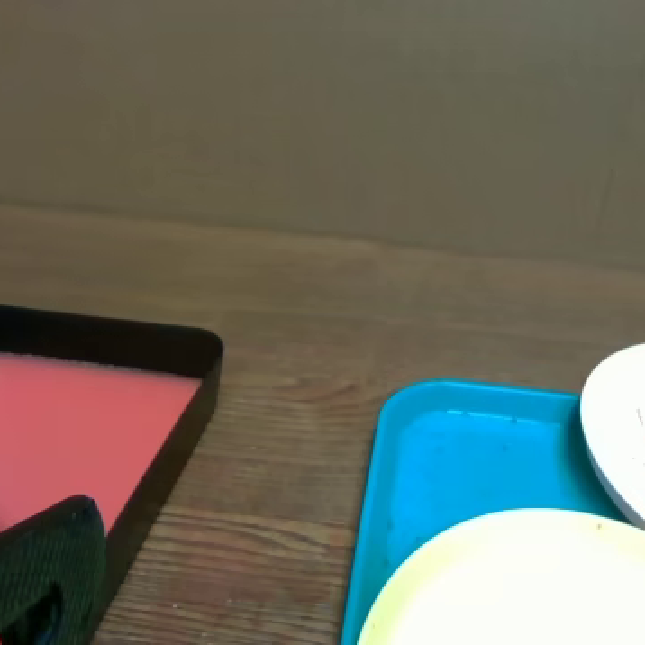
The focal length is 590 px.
The off-center distance of the tray at (472, 436) from the gripper centerline is 5.2 cm to the right.
The forward distance from the fingertips along the tool axis to the tray at (472, 436) is 22.1 cm.
